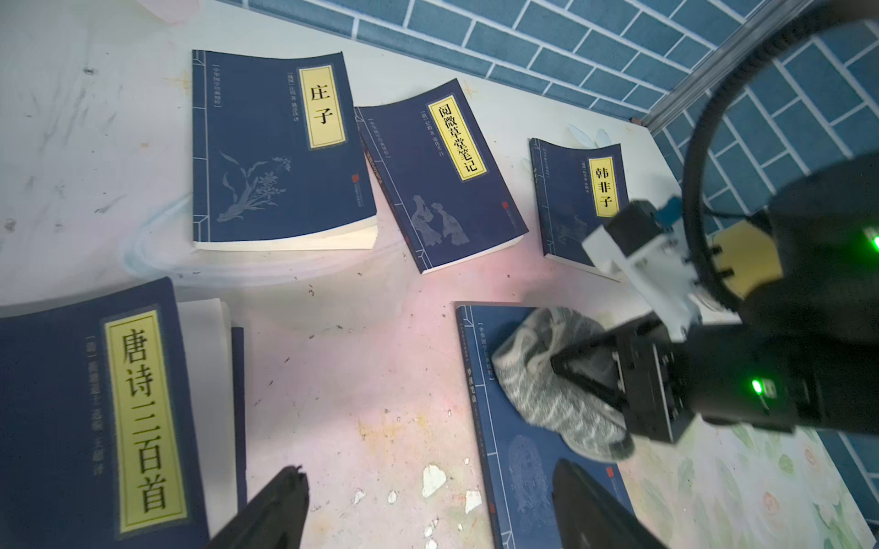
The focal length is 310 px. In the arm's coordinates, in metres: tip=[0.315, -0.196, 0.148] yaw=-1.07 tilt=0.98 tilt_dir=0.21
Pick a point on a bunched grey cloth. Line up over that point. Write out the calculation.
Bunched grey cloth: pixel (542, 399)
Going straight down, the gripper lands at: (348, 460)
Gap right in the picture ≈ 0.148 m
Gap up in the picture ≈ 0.042 m
Picture right, in the arm's axes = (cos(yaw), sin(yaw)) = (cos(-1.07), sin(-1.07)) = (0.480, -0.877)
Picture up, in the arm's axes = (-sin(yaw), cos(yaw)) = (0.877, 0.480)
Move = gap right * picture right + gap up * picture up = 0.148 * (0.480, -0.877) + 0.042 * (0.877, 0.480) = (0.108, -0.110) m
New position = tip + move = (0.315, -0.196) + (0.108, -0.110) = (0.423, -0.306) m
Length of the move = sqrt(0.108^2 + (-0.110)^2) = 0.154 m
Lined up already (within 0.02 m)? 0.154 >= 0.02, so no
